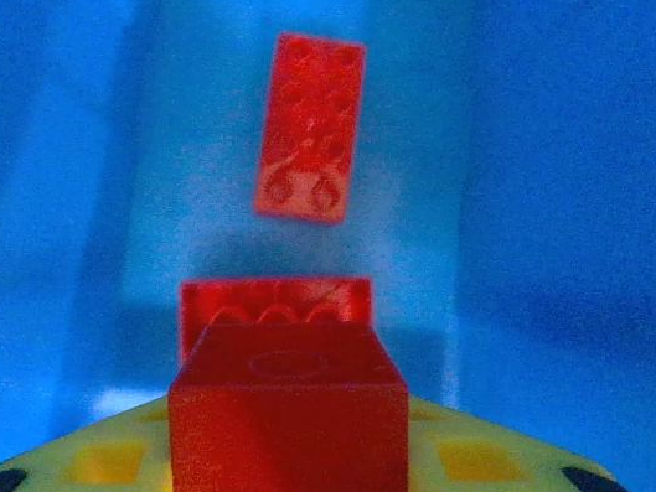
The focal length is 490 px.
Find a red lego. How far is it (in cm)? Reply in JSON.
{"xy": [319, 72], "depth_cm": 16.9}
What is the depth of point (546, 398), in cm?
12.8
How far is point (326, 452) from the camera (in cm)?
6.5
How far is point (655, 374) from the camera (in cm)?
9.6
